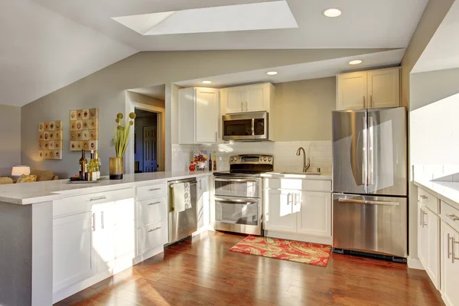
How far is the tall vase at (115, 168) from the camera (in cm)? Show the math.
Opposite edges: (116, 156), (115, 179)
Physical size ≈ 23.8 cm
Size in the image = sqrt((116 - 115)^2 + (179 - 156)^2) = 23 px
Focal length ≈ 290 px
Depth = focal length * physical size / size in the image = 290 * 23.8 / 23 = 300.1 cm
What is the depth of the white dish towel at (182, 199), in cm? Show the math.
Opposite edges: (180, 182), (183, 211)
Physical size ≈ 34.5 cm
Size in the image = sqrt((183 - 180)^2 + (211 - 182)^2) = 29 px
Depth = focal length * physical size / size in the image = 290 * 34.5 / 29 = 345.0 cm
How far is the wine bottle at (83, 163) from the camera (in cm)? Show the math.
Opposite edges: (83, 149), (83, 180)
Physical size ≈ 28.8 cm
Size in the image = 180 - 149 = 31 px
Depth = focal length * physical size / size in the image = 290 * 28.8 / 31 = 269.4 cm
